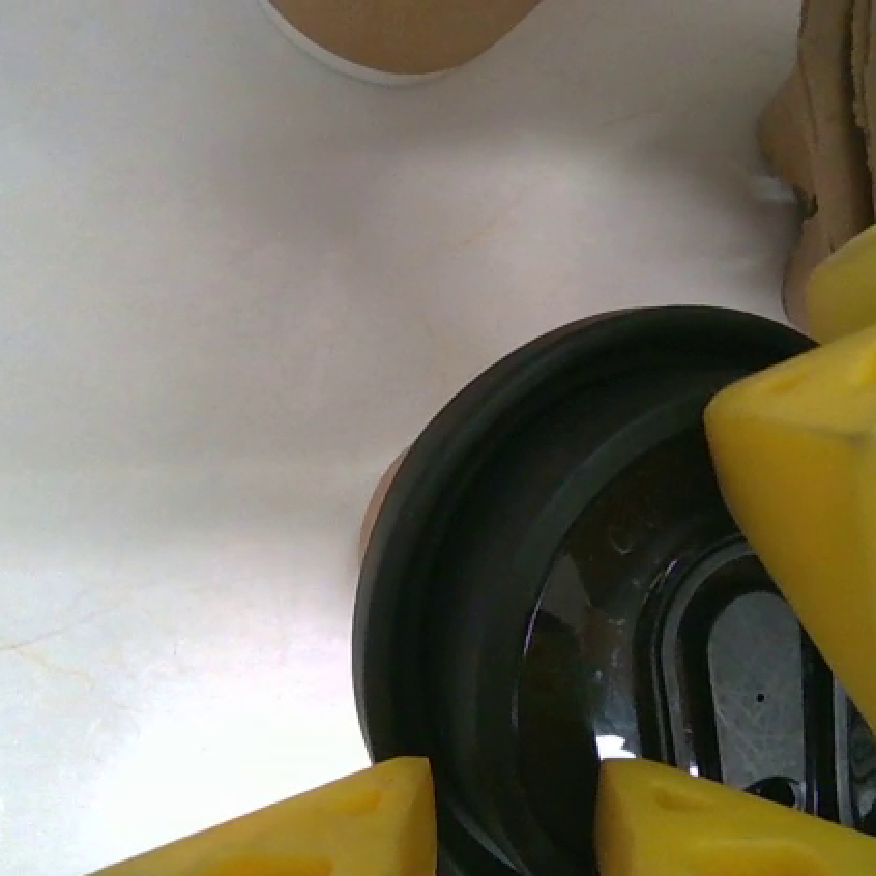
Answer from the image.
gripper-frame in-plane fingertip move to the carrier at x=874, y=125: right: 65 mm / up: 69 mm
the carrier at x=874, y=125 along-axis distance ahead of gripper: 91 mm
